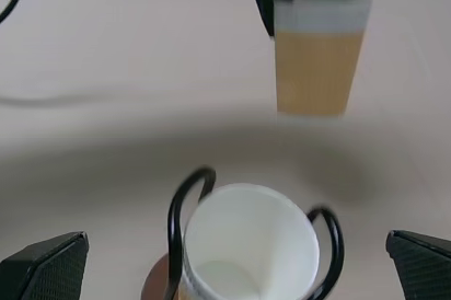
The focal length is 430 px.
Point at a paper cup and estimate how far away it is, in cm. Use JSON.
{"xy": [321, 29], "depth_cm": 28.6}
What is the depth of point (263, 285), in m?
0.292
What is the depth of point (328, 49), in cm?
29.4
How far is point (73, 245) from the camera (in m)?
0.093
